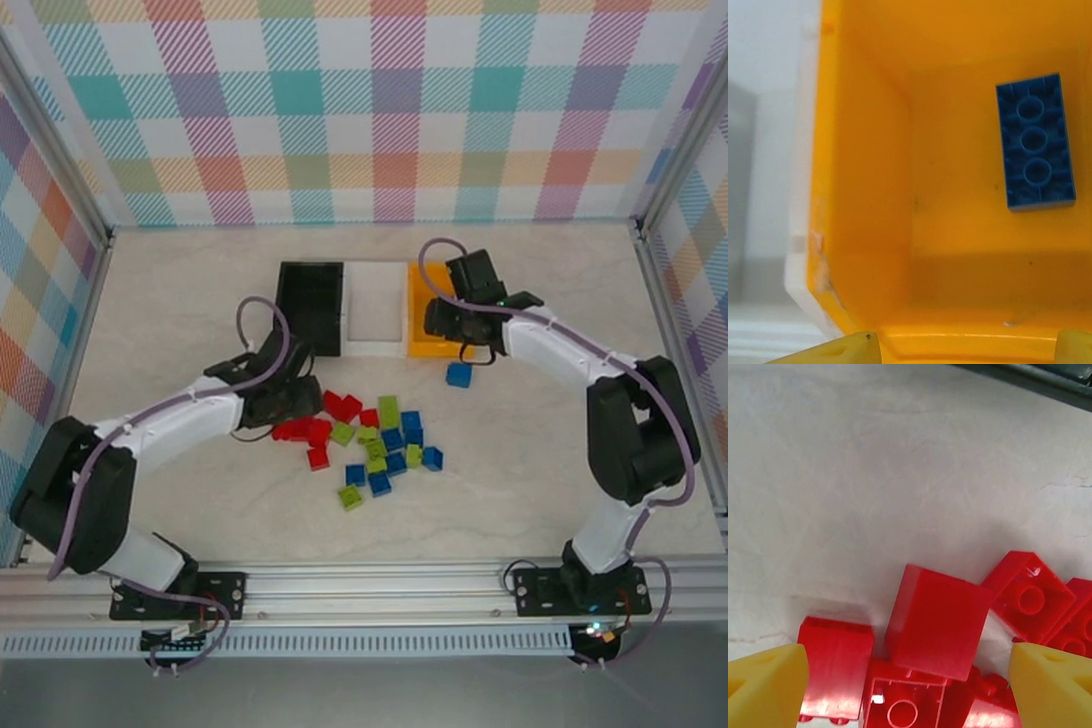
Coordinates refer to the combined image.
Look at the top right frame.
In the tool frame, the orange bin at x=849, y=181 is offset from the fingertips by 0.047 metres left, 0.022 metres up and 0.067 metres forward.
